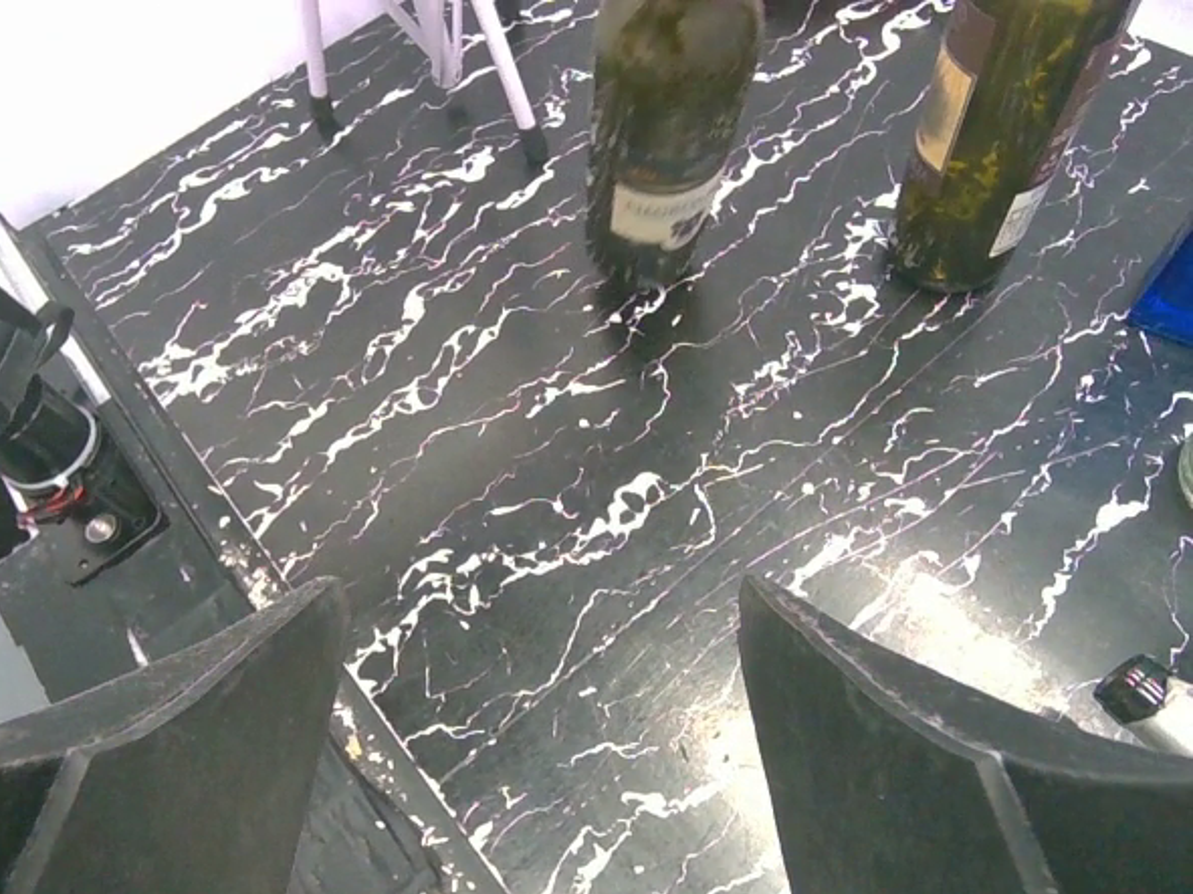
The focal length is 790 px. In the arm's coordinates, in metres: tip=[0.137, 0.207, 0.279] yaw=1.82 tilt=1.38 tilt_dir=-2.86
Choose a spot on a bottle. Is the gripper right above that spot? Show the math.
Bottle: pixel (1020, 69)
Where the gripper would land: (635, 805)
Gap right in the image ≈ 0.200 m
Gap up in the image ≈ 0.289 m
Image right, in the arm's axes = (cos(yaw), sin(yaw)) = (cos(1.82), sin(1.82)) = (-0.247, 0.969)
Image up, in the arm's axes = (-sin(yaw), cos(yaw)) = (-0.969, -0.247)
Move = gap right × image right + gap up × image up = 0.200 × (-0.247, 0.969) + 0.289 × (-0.969, -0.247) = (-0.329, 0.122) m
Goal = tip + move = (0.137, 0.207) + (-0.329, 0.122) = (-0.192, 0.329) m
Length of the move = √((-0.329)² + 0.122²) = 0.351 m
Lined up (within 0.02 m)? 0.351 ≥ 0.02, so no
